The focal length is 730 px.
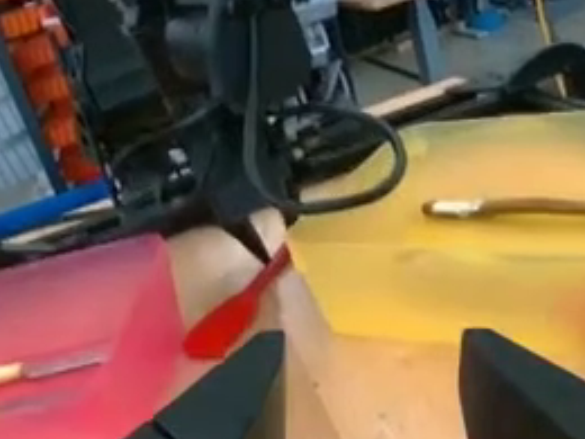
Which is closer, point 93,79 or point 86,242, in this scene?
point 93,79

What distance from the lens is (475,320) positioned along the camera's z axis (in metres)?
0.374

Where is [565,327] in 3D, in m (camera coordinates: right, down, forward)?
(0.132, 0.052, 0.350)

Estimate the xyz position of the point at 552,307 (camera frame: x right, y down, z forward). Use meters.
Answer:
(0.125, 0.042, 0.347)

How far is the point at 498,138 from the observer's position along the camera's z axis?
506 mm

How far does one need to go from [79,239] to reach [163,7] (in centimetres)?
34.8

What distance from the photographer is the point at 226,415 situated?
0.076 meters

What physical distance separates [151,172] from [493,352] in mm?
593

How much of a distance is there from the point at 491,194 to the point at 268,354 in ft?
1.476

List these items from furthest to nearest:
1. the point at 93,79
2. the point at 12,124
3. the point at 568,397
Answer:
the point at 12,124, the point at 93,79, the point at 568,397

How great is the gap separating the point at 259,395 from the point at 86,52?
0.554m

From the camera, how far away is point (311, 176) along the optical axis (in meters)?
0.686

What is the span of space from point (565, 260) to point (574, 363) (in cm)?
6.1

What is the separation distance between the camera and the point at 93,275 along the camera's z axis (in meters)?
0.503

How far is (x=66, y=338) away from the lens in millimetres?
515

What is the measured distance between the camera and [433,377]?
381 mm

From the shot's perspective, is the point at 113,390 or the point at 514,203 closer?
the point at 113,390

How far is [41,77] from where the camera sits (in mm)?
2591

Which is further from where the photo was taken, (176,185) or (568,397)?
(176,185)

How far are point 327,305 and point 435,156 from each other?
0.162m

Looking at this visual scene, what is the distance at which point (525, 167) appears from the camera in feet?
1.640

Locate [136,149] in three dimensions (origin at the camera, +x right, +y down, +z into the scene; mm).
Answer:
(-137, -61, 644)

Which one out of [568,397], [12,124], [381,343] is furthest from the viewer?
[12,124]
